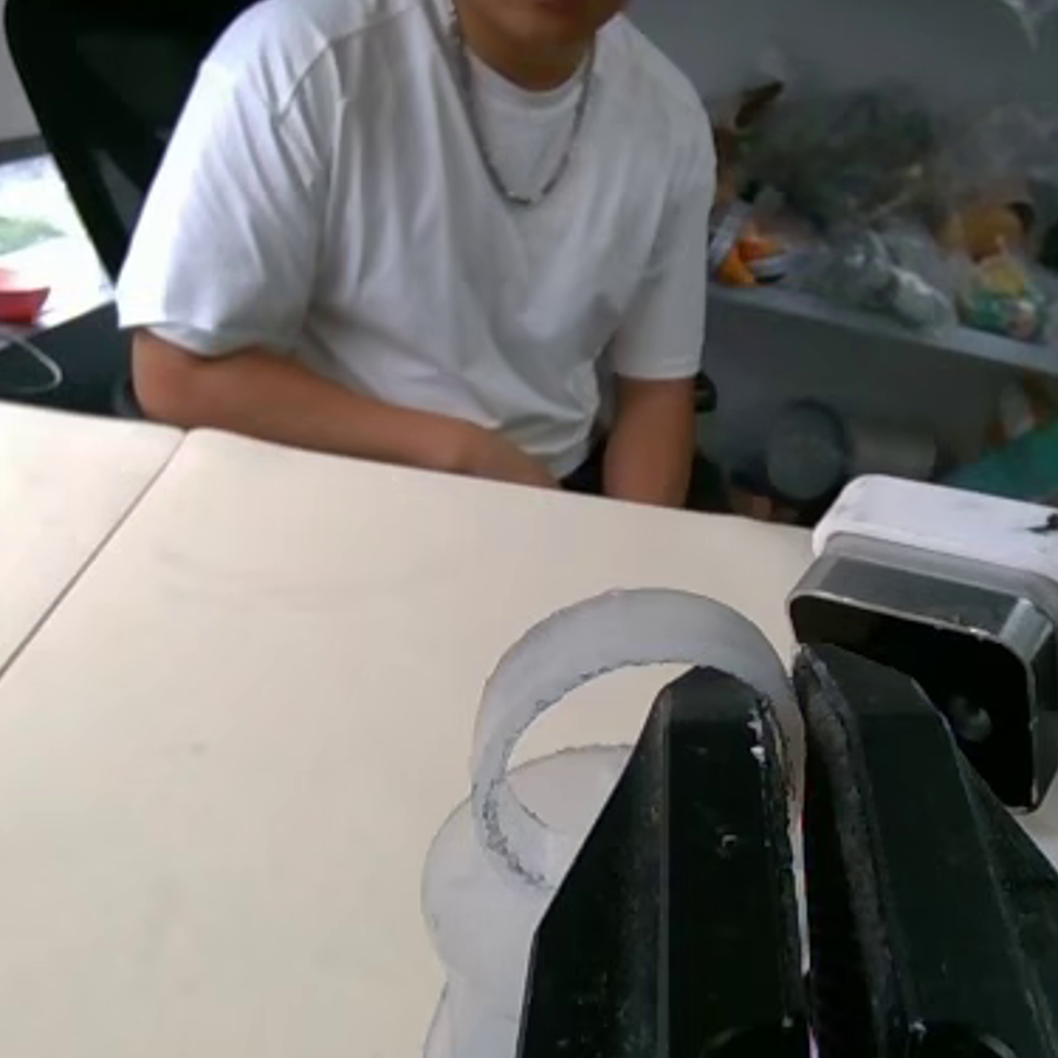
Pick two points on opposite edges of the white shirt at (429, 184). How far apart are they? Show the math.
Actual size ≈ 47.7 cm
Edges: (189, 103), (704, 278)
Size in the image = √((704 − 189)² + (278 − 103)²) = 544 px
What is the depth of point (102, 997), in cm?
31.7
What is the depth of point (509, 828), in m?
0.10
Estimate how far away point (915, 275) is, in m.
1.54
